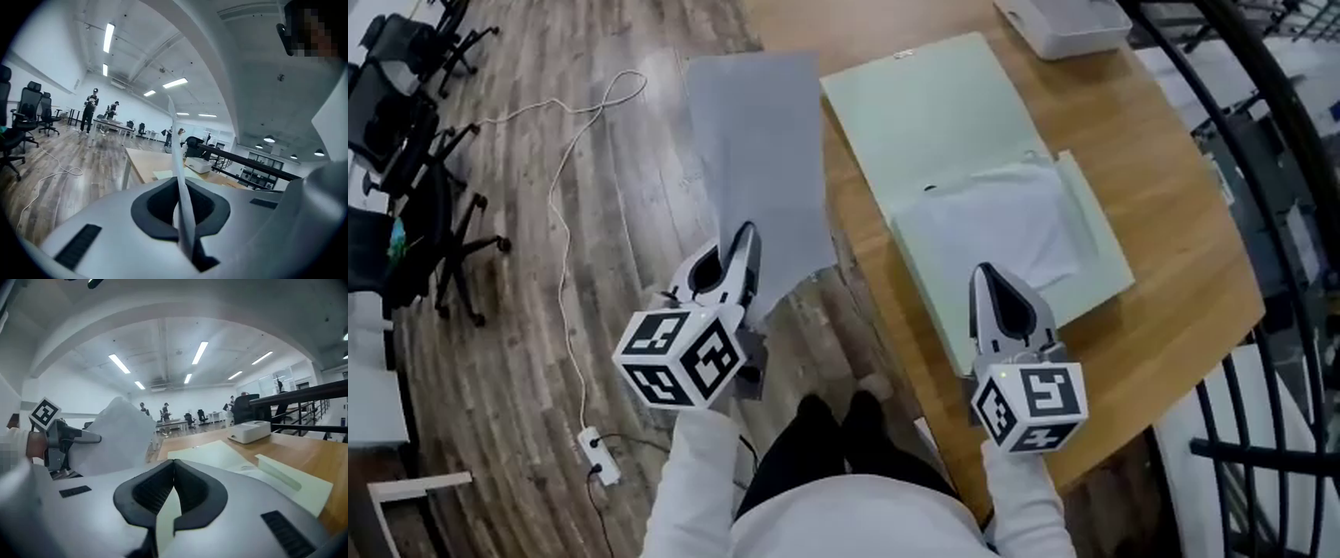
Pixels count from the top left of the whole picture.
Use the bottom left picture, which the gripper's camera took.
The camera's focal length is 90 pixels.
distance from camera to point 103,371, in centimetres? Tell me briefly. The depth of point 103,371 is 306.2 centimetres.
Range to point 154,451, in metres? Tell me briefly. Point 154,451 sits 2.830 metres from the camera.
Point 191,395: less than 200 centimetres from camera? No.
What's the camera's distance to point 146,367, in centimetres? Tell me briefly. Point 146,367 is at a depth of 390.5 centimetres.
